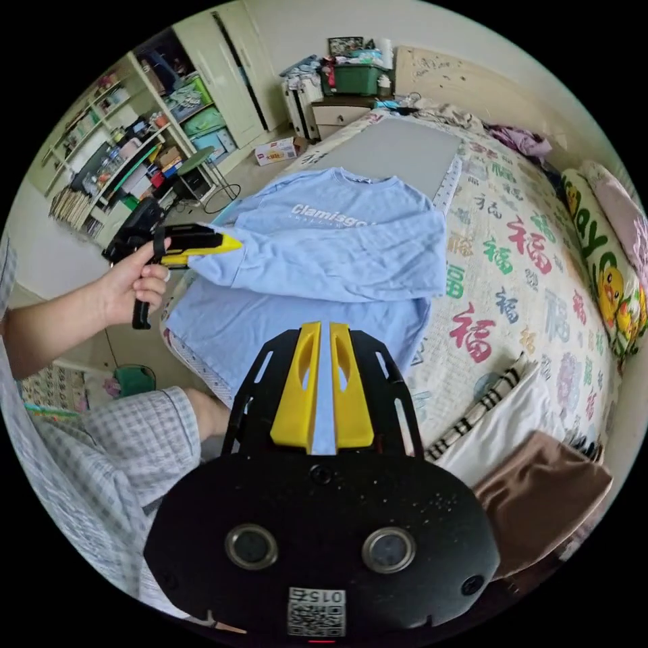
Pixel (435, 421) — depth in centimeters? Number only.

34.7

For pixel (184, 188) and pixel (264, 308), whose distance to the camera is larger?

pixel (184, 188)

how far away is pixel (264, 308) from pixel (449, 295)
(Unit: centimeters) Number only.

45.6

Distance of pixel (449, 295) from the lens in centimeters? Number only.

40.3

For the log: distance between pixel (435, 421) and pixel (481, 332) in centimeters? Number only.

23.7

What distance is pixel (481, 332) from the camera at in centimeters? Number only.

36.4

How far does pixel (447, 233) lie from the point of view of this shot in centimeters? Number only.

44.6

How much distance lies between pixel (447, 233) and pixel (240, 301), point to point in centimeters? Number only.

61.5

